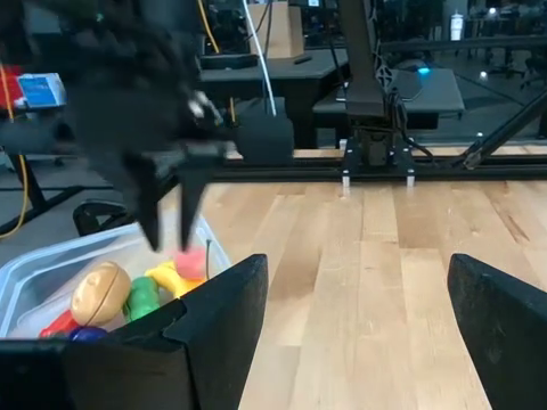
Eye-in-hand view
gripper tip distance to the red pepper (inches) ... 11.8
